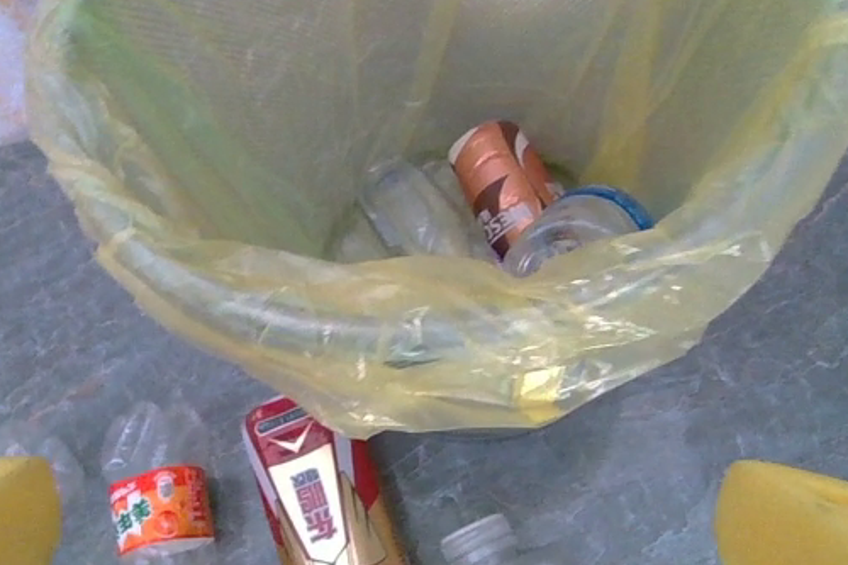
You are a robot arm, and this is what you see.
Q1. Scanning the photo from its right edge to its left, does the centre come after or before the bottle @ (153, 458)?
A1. before

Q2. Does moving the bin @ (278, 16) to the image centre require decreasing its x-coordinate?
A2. no

